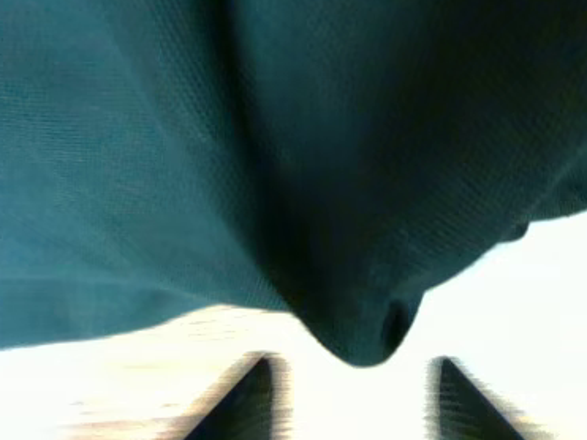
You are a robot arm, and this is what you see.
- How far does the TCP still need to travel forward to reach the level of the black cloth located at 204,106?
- 4.6 cm
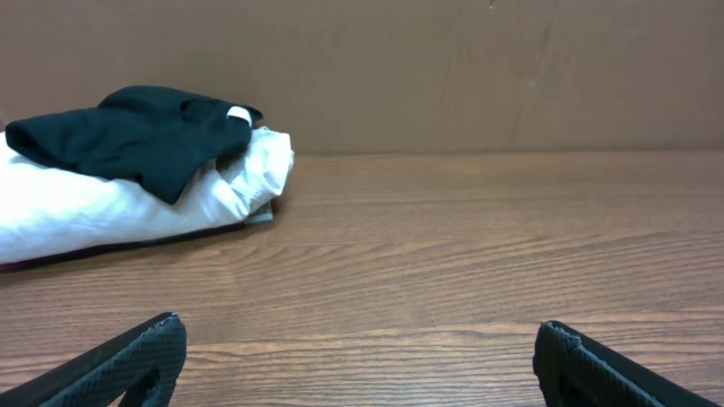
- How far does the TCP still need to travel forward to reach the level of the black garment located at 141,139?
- 29.5 cm
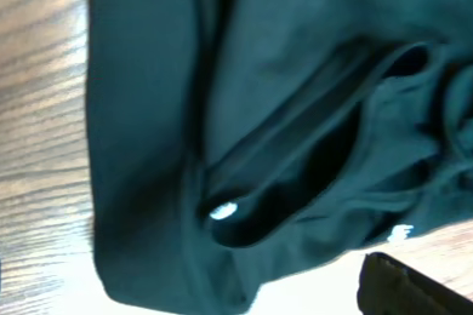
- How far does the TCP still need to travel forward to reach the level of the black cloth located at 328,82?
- 11.3 cm
